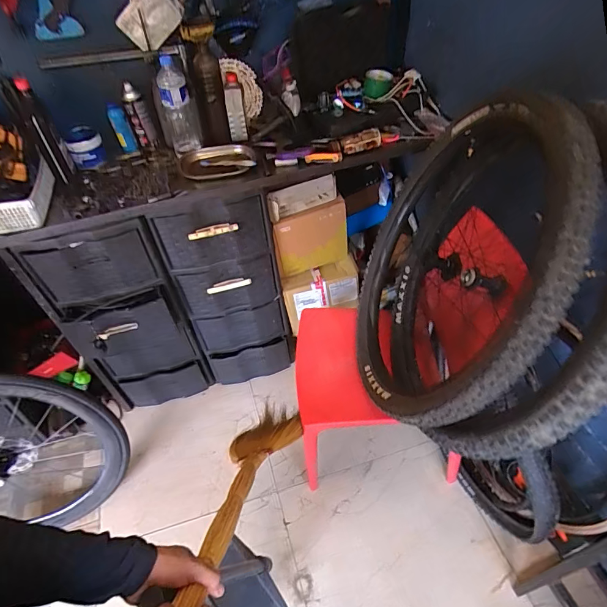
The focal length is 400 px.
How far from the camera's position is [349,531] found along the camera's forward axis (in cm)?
122.7

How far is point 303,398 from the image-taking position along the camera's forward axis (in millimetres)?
1079

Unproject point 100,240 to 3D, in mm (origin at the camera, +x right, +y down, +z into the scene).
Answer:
(-524, -162, 1038)

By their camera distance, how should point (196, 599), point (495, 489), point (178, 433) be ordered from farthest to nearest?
1. point (178, 433)
2. point (495, 489)
3. point (196, 599)

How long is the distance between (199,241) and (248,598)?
893mm

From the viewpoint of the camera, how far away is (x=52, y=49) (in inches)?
41.00

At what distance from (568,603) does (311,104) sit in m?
1.452

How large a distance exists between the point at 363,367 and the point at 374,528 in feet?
1.813

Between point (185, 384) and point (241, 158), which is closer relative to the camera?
point (241, 158)

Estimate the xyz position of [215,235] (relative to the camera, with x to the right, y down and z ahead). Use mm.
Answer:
(-244, -188, 1122)

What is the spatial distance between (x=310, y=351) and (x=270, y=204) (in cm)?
43.6

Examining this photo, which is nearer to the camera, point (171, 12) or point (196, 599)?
point (196, 599)

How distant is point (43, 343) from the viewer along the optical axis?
1.422 meters

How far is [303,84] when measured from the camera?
1250mm

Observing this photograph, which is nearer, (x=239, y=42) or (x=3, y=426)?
(x=239, y=42)

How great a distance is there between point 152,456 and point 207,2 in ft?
4.558

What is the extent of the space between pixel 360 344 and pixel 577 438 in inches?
23.53

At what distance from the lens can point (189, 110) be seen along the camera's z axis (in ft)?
3.641

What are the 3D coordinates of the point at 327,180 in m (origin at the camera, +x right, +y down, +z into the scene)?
(0.068, -0.358, 1.191)

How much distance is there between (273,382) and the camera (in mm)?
1592

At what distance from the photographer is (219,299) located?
50.96 inches

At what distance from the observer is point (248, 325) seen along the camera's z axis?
1407mm

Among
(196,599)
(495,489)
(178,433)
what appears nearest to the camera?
(196,599)
